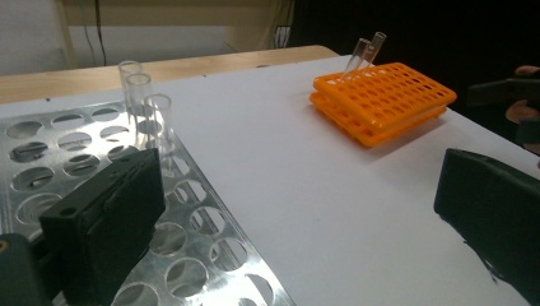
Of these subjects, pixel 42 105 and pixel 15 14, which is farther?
pixel 15 14

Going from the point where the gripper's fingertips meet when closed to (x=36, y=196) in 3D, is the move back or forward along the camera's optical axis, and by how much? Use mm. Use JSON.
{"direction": "forward", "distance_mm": 30}

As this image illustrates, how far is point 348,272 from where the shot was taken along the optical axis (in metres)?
0.229

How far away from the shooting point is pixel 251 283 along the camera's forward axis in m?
0.135

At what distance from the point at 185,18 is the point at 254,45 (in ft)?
1.845

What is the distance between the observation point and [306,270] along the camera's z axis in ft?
0.727

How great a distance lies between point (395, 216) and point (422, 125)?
23.3cm

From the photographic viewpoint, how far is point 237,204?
0.257 meters

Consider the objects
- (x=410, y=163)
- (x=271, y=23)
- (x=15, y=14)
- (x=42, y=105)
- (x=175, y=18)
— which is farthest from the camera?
(x=15, y=14)

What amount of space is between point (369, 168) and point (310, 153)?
0.076m

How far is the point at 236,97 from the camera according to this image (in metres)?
0.395

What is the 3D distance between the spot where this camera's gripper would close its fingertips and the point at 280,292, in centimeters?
6.6

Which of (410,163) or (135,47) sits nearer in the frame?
(410,163)

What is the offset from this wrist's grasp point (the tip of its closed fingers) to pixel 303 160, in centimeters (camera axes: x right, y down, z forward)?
(3.0, 0.3, 21.1)

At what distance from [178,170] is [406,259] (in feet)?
0.709

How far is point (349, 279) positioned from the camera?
224 millimetres

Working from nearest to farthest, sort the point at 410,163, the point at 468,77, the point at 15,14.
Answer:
1. the point at 410,163
2. the point at 468,77
3. the point at 15,14

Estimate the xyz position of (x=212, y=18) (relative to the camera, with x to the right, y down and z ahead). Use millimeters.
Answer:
(-321, -757, 1557)

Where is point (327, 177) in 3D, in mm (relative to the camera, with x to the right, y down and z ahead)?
(67, 29, 310)

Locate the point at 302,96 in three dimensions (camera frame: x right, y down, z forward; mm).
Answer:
(54, -89, 442)

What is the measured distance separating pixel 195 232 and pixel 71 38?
5.182ft

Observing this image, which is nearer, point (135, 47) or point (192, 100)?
point (192, 100)

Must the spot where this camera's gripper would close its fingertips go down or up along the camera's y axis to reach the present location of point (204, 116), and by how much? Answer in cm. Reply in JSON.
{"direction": "up", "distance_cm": 5.1}

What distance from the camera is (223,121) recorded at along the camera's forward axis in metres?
0.347

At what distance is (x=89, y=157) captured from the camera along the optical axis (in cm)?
17.0

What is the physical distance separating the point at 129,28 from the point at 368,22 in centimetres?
174.0

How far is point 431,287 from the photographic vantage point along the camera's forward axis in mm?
234
